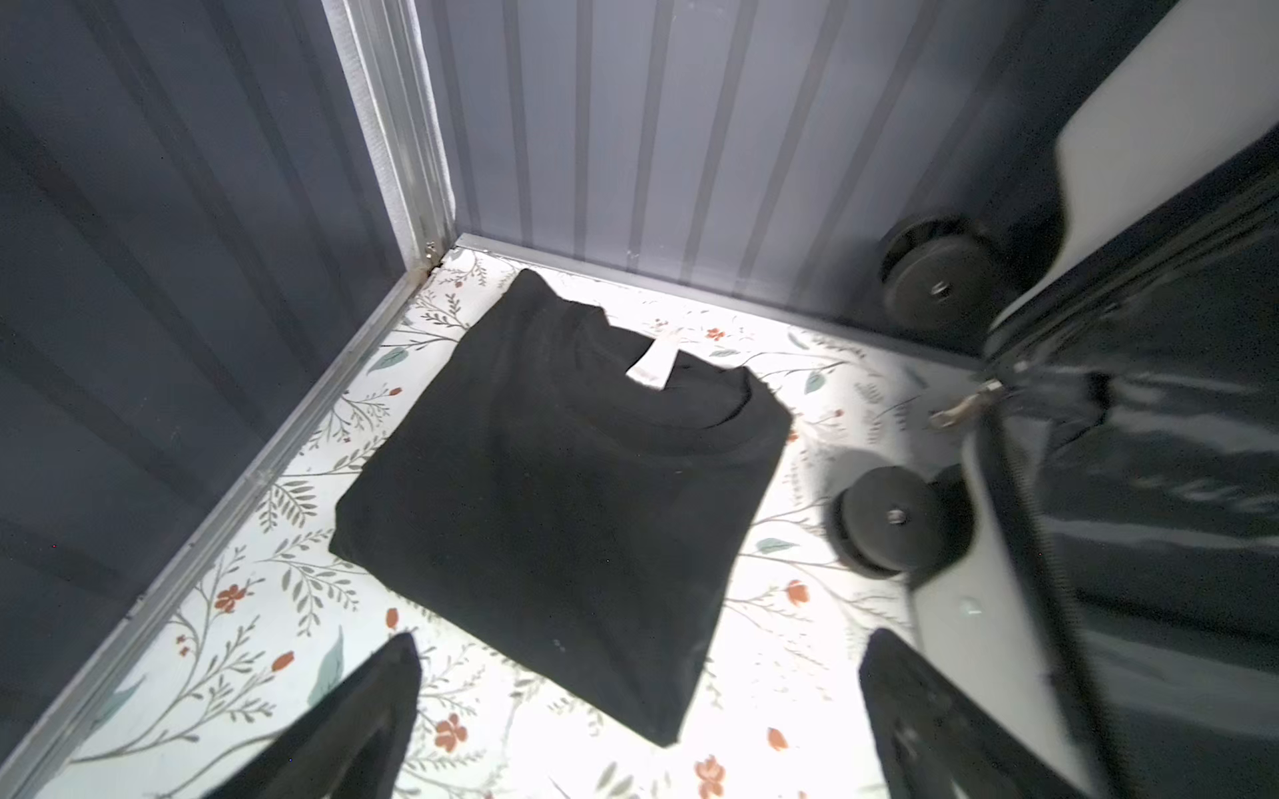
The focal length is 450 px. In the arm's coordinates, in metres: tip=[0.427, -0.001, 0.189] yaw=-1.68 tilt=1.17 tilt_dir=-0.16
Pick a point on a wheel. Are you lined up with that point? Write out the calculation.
Wheel: pixel (890, 514)
Where the gripper would land if lowered straight down: (589, 742)
Offset right in the picture ≈ 0.171 m
Offset up in the picture ≈ 0.102 m
Picture right, in the arm's axes = (cos(yaw), sin(yaw)) = (cos(-1.68), sin(-1.68)) = (-0.109, -0.994)
Picture up, in the arm's axes = (-sin(yaw), cos(yaw)) = (0.994, -0.109)
Move = offset right × picture right + offset up × picture up = 0.171 × (-0.109, -0.994) + 0.102 × (0.994, -0.109) = (0.083, -0.181) m
New position = tip + move = (0.427, -0.001) + (0.083, -0.181) = (0.510, -0.182) m
Distance to move = √(0.083² + (-0.181)²) = 0.199 m
Lined up (within 0.02 m)? 0.199 ≥ 0.02, so no
